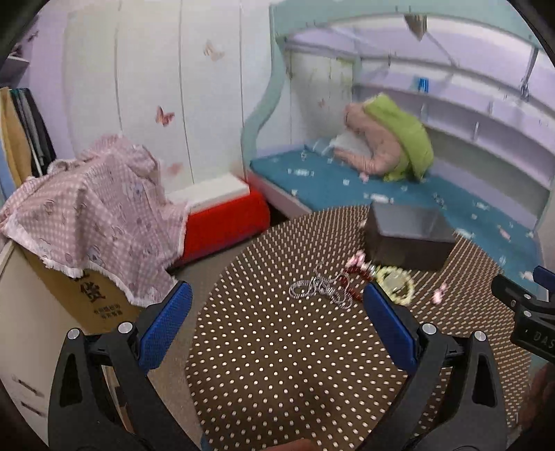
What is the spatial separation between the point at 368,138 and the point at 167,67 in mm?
1334

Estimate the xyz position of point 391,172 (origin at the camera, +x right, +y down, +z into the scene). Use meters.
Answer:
(0.730, -0.323, 1.195)

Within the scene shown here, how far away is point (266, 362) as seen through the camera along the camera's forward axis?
0.653 feet

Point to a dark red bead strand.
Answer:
[354,274]

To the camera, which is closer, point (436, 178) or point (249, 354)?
point (249, 354)

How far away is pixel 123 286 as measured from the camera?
1.790 ft

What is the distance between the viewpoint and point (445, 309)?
0.221 meters

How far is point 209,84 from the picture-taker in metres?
1.070

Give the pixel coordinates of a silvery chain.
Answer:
(319, 290)

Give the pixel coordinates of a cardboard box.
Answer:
(98, 300)

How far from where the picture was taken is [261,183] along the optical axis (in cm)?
136.3

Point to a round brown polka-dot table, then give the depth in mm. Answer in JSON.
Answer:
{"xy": [278, 364], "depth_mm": 196}

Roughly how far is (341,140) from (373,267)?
1.309 m

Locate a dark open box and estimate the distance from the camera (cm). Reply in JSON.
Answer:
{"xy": [408, 236], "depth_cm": 26.0}

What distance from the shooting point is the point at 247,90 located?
1.214m

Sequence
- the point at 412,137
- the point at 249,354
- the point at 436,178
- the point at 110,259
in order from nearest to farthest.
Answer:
1. the point at 249,354
2. the point at 110,259
3. the point at 412,137
4. the point at 436,178

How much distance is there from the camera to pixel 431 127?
44.87 inches

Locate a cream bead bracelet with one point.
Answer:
(395, 284)

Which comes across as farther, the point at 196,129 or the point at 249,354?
the point at 196,129

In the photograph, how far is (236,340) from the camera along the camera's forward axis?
22.3cm

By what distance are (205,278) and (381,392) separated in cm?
117.3

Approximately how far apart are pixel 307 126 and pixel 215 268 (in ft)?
4.221

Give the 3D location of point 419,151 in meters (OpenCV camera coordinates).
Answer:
(0.901, -0.455, 1.076)
